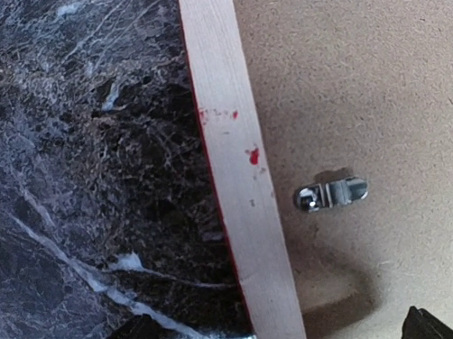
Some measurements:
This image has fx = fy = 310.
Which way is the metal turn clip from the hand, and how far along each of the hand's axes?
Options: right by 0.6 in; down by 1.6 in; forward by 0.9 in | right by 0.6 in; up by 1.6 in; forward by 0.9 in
right by 0.6 in; up by 1.6 in; forward by 0.9 in
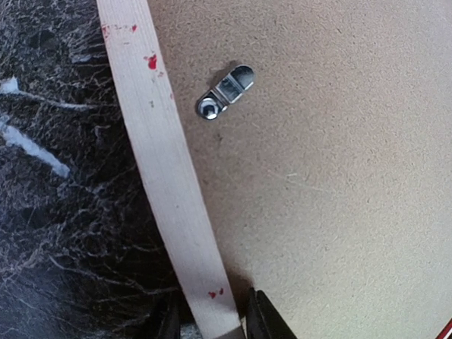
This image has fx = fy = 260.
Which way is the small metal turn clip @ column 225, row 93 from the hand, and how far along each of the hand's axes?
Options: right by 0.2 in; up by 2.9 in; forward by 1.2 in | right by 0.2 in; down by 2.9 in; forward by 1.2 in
right by 0.2 in; up by 2.9 in; forward by 1.2 in
